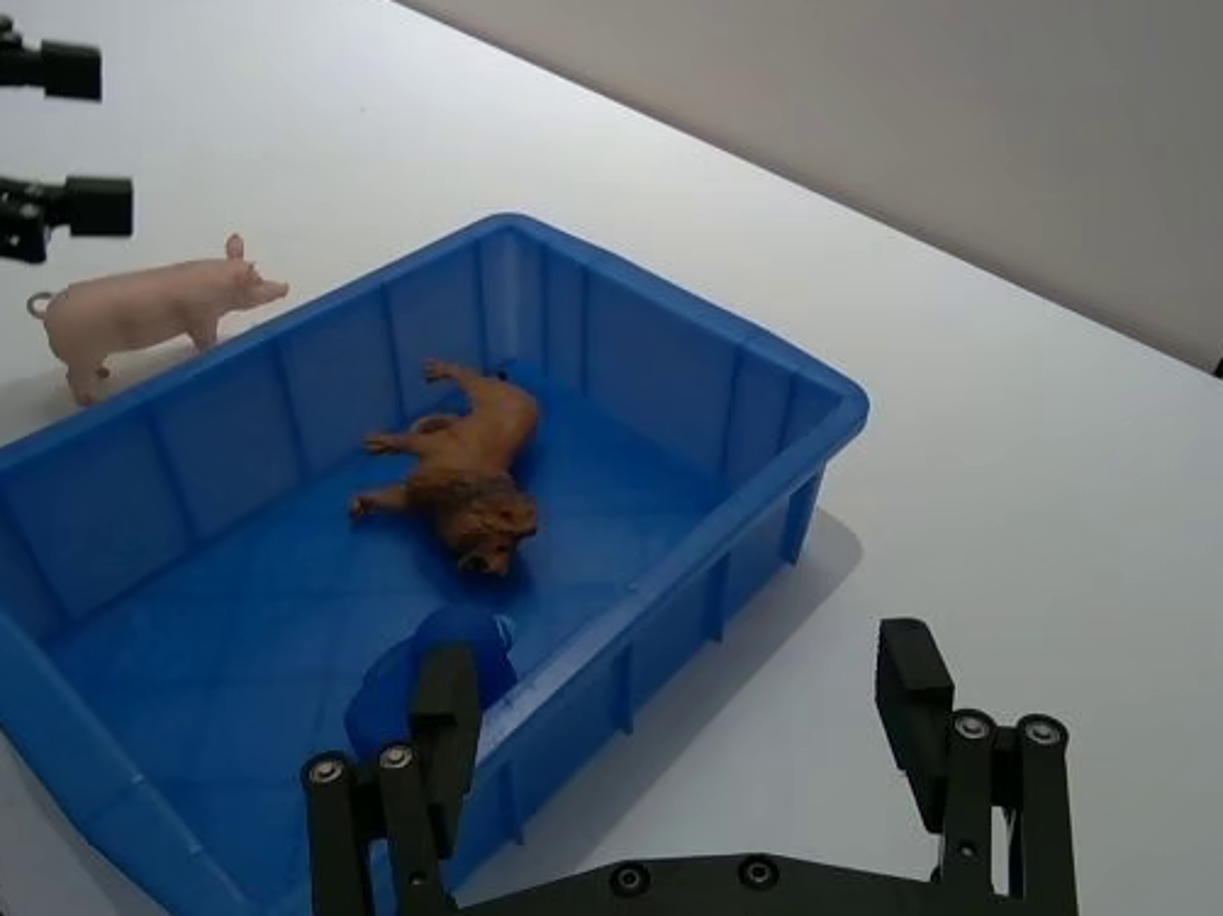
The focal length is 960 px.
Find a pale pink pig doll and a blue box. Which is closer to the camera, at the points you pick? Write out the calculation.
Pale pink pig doll: at (142, 308), depth ~ 38.1 cm
Blue box: at (147, 581), depth ~ 32.2 cm
Comparison: 32.2 < 38.1
Closer to the camera: blue box
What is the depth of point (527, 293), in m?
0.406
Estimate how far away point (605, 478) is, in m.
0.380
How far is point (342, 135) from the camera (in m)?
0.592
